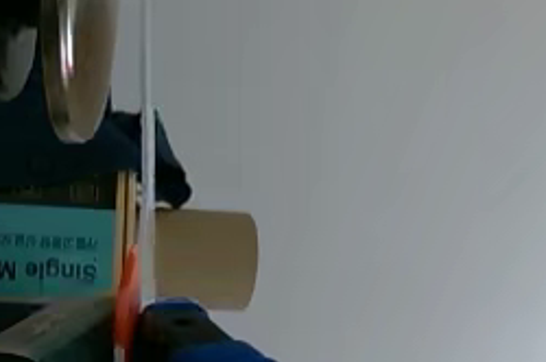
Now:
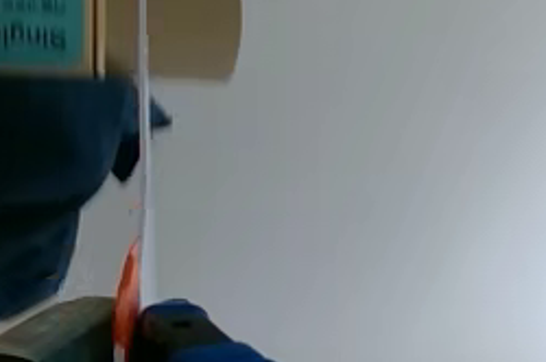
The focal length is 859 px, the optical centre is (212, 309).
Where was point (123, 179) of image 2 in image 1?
out of view
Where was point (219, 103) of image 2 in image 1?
[238, 326]
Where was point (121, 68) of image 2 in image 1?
hidden
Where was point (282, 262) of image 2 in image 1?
out of view
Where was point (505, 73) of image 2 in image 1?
[507, 295]
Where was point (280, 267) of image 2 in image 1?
out of view
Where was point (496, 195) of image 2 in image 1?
out of view
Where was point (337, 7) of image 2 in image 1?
[346, 236]
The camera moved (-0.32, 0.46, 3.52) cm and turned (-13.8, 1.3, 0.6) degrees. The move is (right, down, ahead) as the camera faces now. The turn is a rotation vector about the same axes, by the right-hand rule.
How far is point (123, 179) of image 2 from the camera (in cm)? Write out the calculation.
Match in image 1: out of view, so can't triangulate
Depth ≈ 71.2 cm
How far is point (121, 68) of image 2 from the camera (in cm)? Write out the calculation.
Match in image 1: hidden, so can't triangulate
Depth ≈ 58.8 cm
